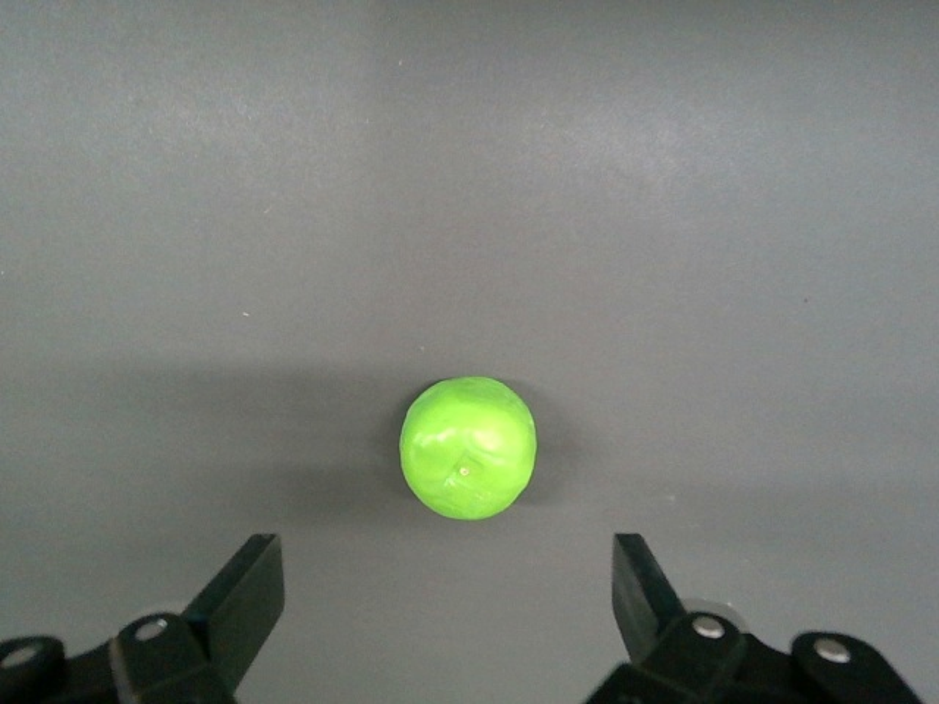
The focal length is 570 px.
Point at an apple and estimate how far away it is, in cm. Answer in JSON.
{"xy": [470, 448], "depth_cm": 29.6}
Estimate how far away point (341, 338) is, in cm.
35.2
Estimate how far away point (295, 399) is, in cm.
36.1
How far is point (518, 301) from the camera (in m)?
0.34
